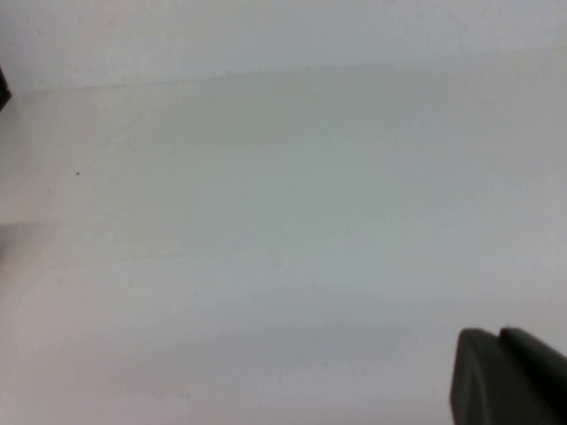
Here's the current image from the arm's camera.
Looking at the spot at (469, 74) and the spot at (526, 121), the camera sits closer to the spot at (526, 121).
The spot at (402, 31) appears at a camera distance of 56cm.
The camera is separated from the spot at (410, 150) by 45cm.
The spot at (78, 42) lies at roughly 54cm from the camera.
